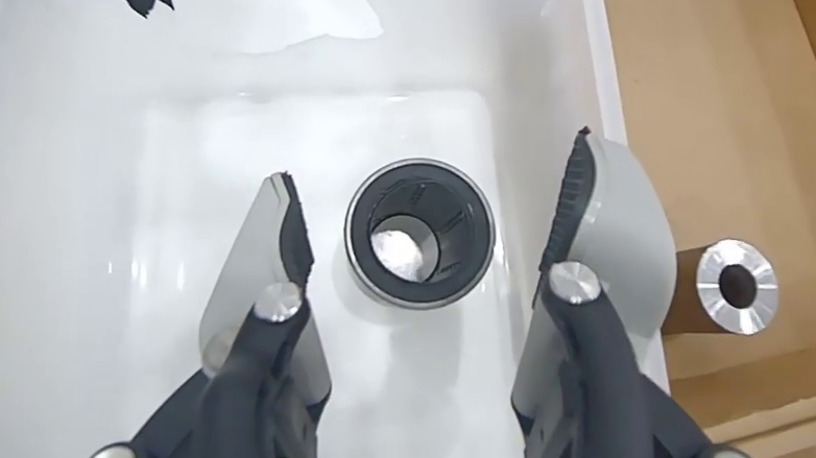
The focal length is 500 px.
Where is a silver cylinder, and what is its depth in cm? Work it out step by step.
Pixel: (724, 284)
Edge pixels: (720, 240), (720, 333)
Span in the image = 333 - 240 = 93 px
Actual span ~ 3.7 cm
Depth = focal length * actual span / span in the image = 500 * 3.7 / 93 = 19.9 cm
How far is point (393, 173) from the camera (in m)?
0.17
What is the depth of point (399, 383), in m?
0.22
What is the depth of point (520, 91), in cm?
22.8
